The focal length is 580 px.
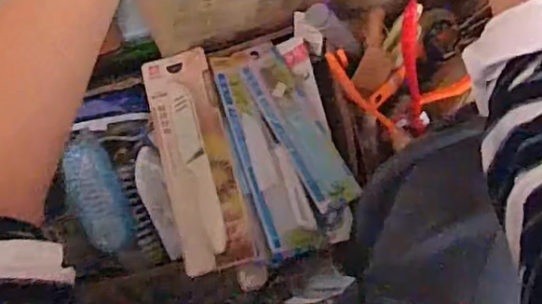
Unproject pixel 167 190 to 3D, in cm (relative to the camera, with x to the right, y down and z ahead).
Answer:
(-11.8, 4.4, 66.0)

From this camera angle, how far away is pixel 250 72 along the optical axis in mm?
714

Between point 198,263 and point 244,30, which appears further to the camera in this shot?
point 244,30

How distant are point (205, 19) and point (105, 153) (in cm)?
20.7

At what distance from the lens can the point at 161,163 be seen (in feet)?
2.17

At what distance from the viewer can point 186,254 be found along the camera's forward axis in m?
0.63

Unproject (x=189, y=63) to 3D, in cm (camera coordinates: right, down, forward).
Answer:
(-9.9, -10.6, 70.1)

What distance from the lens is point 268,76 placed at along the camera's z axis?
2.357 ft

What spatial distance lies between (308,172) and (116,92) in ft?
0.83

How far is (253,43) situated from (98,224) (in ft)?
0.97

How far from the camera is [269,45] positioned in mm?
742

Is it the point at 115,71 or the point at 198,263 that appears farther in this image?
the point at 115,71

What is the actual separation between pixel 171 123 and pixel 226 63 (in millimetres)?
106

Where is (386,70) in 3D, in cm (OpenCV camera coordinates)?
(14.8, -10.4, 74.3)

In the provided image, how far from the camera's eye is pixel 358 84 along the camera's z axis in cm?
73.7

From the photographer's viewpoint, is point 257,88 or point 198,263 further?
point 257,88

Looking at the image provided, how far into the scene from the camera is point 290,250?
653 mm

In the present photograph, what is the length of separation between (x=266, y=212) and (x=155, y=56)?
0.24m

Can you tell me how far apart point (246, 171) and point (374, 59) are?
223 millimetres

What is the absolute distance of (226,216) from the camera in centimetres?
63.2
